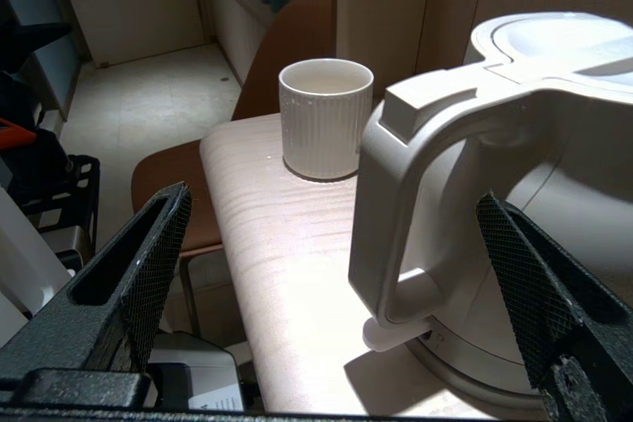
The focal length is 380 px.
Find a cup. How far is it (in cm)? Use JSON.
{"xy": [326, 118], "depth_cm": 37.5}
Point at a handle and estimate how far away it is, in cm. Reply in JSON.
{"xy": [388, 223], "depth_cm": 15.2}
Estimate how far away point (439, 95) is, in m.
0.132
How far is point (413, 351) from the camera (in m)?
0.270
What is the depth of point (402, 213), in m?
0.146
